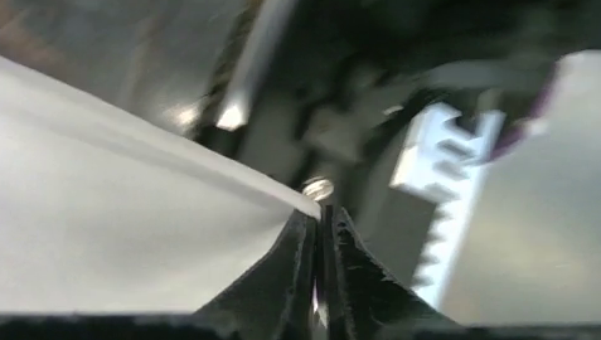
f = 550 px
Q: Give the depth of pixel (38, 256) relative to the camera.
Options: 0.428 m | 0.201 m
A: 0.201 m
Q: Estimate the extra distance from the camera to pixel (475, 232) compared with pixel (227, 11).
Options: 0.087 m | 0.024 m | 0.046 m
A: 0.046 m
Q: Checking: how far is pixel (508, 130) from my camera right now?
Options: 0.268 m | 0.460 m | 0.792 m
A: 0.268 m
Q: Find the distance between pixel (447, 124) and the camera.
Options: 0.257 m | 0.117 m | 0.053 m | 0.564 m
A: 0.257 m
